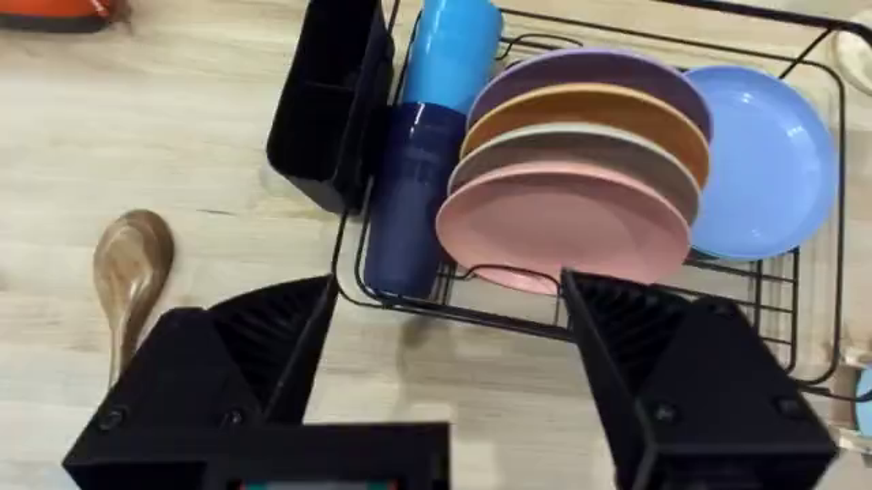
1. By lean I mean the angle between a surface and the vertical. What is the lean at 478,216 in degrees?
24
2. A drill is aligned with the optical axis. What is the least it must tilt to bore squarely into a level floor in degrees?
12
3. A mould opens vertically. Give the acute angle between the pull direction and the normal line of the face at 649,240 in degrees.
75
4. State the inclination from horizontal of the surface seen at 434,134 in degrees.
7
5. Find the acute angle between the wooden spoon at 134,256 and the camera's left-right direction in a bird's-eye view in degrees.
85
